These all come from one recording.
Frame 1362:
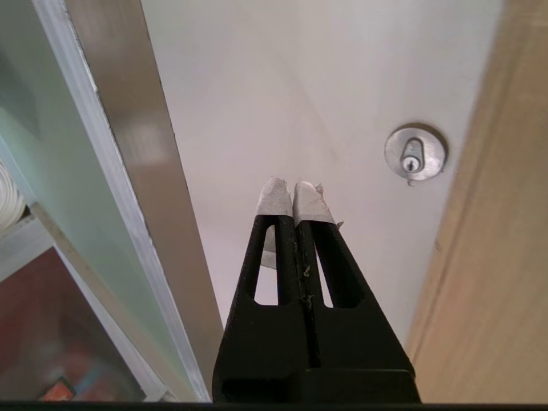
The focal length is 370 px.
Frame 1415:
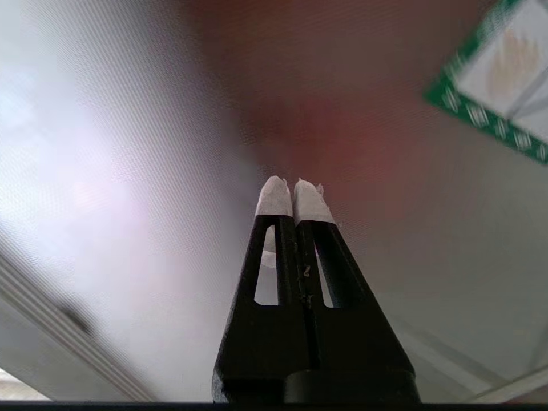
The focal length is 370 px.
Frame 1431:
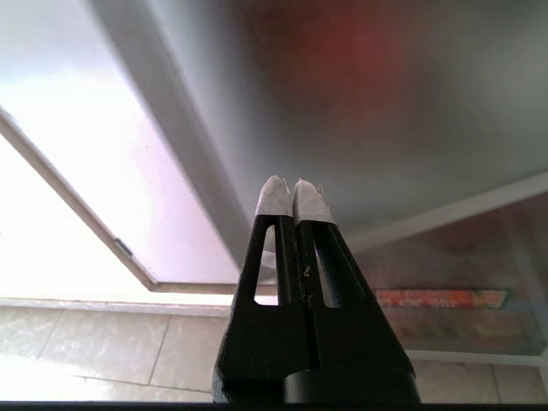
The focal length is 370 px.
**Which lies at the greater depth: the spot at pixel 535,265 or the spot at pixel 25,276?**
the spot at pixel 25,276

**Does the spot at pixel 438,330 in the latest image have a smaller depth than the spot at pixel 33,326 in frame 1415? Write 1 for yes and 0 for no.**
0

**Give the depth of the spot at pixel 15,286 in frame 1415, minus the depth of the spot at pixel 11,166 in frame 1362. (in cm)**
-22.5 centimeters

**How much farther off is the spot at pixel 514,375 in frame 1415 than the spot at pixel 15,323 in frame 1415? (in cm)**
24.9 centimeters

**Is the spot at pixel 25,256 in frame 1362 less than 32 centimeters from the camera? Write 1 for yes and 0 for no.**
0

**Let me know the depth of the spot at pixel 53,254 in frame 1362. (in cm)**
74.1 centimeters

